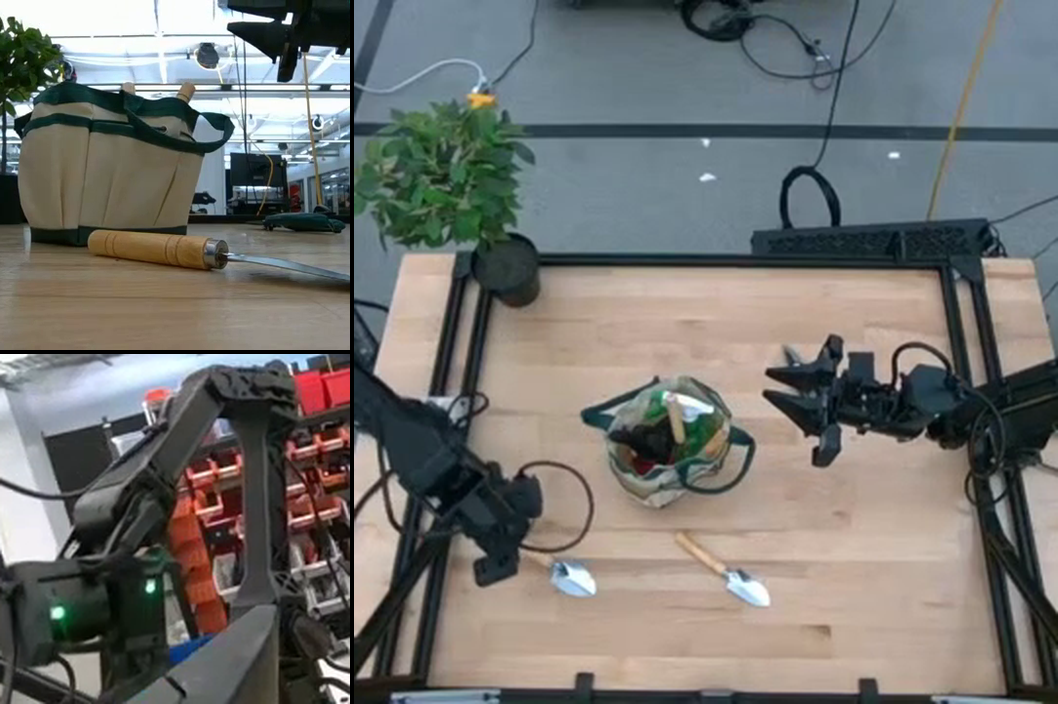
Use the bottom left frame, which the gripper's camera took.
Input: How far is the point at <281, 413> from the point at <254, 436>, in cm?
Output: 4.2 centimetres
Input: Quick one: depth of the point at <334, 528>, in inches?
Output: 86.1 inches
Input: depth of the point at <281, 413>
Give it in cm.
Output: 62.8 centimetres
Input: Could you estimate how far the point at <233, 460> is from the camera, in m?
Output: 2.275 metres
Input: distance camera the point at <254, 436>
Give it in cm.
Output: 62.2 centimetres
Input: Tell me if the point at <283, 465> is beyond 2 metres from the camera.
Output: No
